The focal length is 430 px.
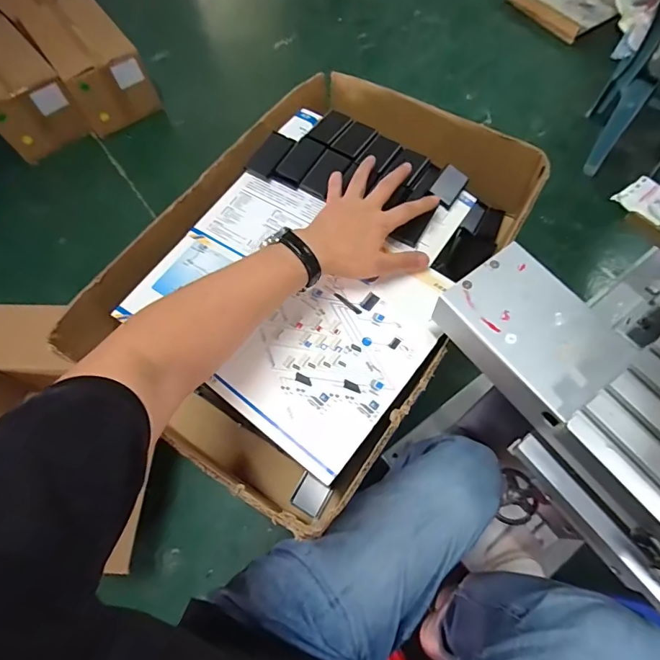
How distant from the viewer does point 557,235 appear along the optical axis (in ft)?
4.761

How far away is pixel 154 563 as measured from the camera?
42.81 inches

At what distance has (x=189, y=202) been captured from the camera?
2.053 feet

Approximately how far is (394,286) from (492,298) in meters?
0.152

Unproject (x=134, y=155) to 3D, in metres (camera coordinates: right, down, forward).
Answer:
(-0.798, -0.715, 1.784)

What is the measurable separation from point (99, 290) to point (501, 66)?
1.900 meters

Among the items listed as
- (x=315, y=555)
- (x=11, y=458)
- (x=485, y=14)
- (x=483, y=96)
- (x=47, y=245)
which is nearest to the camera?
(x=11, y=458)

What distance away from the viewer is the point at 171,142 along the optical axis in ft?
5.931

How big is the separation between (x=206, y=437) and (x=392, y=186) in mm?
401

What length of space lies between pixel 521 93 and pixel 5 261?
1999 millimetres

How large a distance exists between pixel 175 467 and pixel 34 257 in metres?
0.943

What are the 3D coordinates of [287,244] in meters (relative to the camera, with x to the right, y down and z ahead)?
(-0.045, -0.091, 0.462)

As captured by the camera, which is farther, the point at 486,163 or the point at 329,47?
the point at 329,47

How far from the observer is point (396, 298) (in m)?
0.535

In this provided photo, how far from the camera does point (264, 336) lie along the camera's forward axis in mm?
520

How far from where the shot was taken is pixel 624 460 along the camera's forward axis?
0.333 m

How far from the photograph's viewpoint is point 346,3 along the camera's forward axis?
6.306 ft

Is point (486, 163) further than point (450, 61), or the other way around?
point (450, 61)

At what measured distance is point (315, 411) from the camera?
1.580ft

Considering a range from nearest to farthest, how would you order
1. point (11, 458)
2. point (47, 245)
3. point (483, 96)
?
1. point (11, 458)
2. point (47, 245)
3. point (483, 96)

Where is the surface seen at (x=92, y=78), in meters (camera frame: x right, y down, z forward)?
(-0.862, -0.914, 1.586)

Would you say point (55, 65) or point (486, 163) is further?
point (55, 65)

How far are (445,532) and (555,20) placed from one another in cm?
218.6
